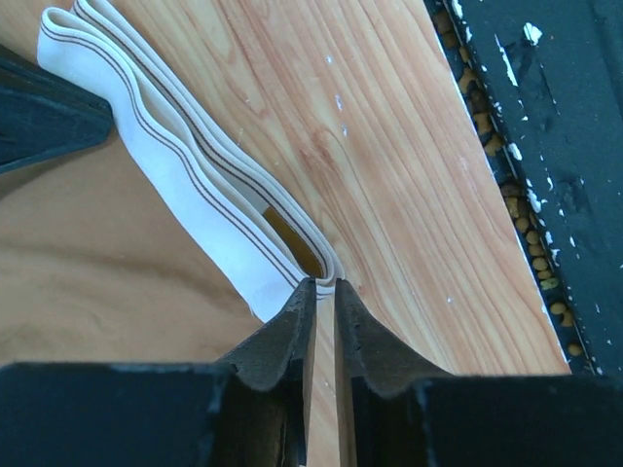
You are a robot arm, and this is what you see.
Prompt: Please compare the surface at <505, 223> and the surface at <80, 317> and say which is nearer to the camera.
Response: The surface at <505, 223>

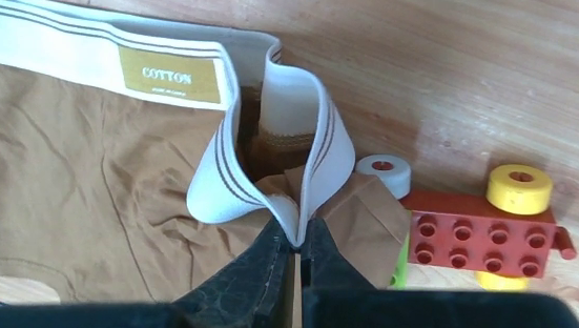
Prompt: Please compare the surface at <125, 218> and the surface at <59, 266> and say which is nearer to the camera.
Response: The surface at <125, 218>

